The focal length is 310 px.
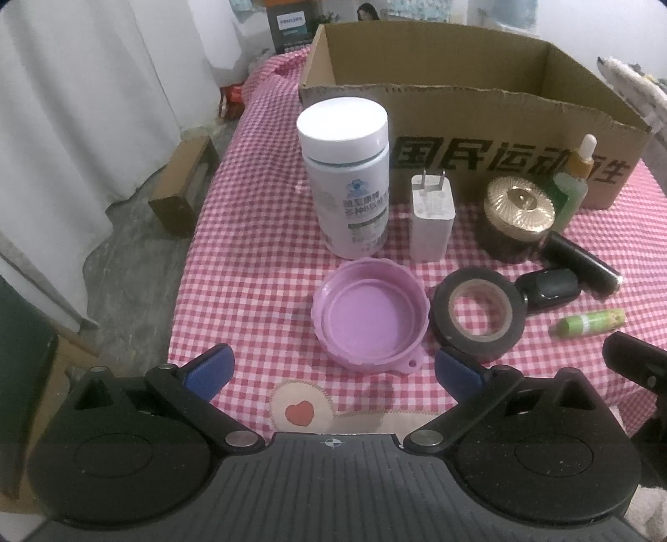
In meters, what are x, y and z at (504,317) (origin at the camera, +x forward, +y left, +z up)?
(0.184, -0.111, -0.026)

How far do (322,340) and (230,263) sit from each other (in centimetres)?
11.2

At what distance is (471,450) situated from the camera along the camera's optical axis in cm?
5.4

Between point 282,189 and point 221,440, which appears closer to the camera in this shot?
point 221,440

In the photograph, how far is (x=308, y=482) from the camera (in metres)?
0.05

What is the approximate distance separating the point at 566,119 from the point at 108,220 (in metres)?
1.35

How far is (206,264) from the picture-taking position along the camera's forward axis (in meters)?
0.25

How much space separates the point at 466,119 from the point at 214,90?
1388 mm

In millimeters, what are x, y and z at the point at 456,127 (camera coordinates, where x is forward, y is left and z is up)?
(185, -83, 102)

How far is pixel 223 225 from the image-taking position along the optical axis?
0.27 meters

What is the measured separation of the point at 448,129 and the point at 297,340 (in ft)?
0.58

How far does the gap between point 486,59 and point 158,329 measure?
0.92 metres

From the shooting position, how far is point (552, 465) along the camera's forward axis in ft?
0.14

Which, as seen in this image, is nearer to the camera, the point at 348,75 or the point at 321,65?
the point at 321,65

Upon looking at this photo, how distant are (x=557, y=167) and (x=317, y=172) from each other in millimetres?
199

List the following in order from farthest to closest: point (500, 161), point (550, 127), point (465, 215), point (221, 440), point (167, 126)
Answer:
1. point (167, 126)
2. point (465, 215)
3. point (500, 161)
4. point (550, 127)
5. point (221, 440)

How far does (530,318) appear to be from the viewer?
190 millimetres

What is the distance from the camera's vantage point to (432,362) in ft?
0.60

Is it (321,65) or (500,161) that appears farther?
(321,65)

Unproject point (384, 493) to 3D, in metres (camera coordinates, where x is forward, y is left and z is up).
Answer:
(0.046, -0.009, -0.039)

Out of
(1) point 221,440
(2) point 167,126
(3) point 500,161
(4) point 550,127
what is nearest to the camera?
(1) point 221,440

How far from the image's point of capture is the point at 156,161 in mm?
1113

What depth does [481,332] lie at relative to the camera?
0.19 meters
